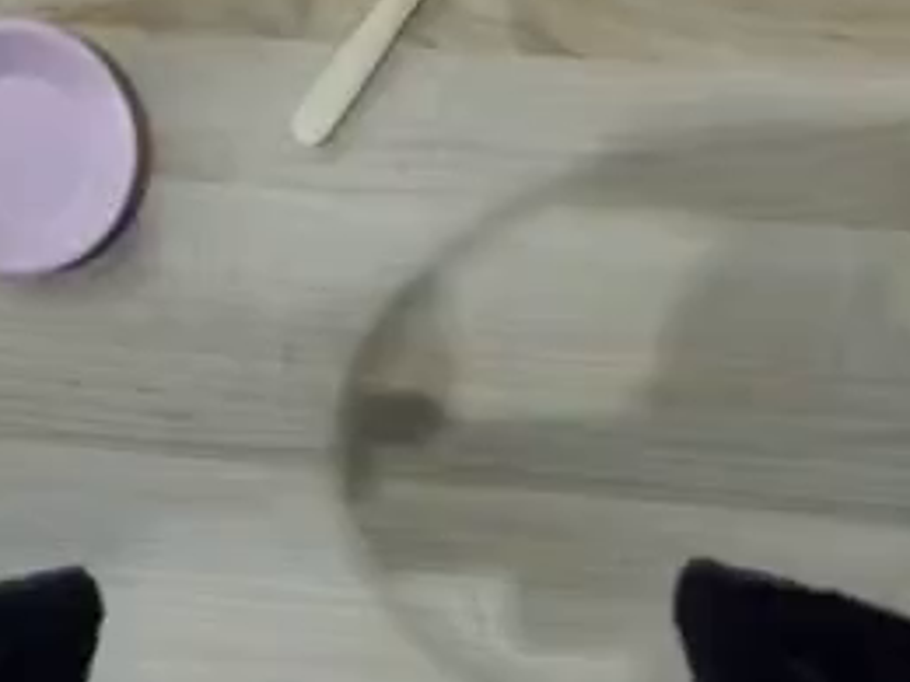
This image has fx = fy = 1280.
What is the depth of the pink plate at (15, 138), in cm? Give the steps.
Actual span ≈ 7.8 cm
Edges: (17, 22), (17, 274)
Apparent span = 274 − 22 = 252 px
Distance from the camera = focal length × actual span / apparent span = 1280 × 7.8 / 252 = 39.6 cm
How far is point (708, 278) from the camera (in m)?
0.403
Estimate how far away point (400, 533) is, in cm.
42.8
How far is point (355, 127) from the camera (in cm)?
40.7
